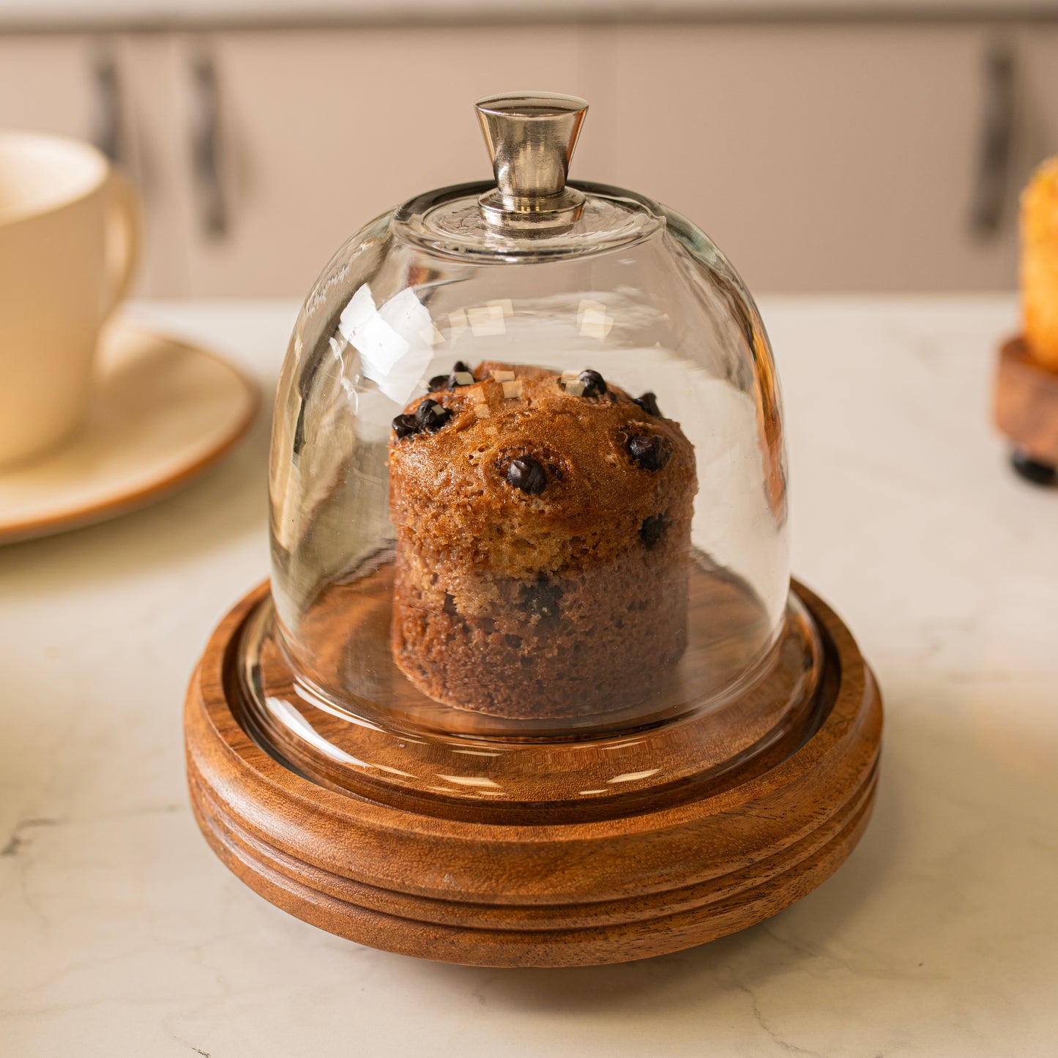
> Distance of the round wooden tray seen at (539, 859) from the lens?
Approx. 38.5cm.
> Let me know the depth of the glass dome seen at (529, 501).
Approx. 40.5cm.
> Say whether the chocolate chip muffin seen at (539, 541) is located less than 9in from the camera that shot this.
No.
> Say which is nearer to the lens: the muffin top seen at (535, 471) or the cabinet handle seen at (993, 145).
The muffin top.
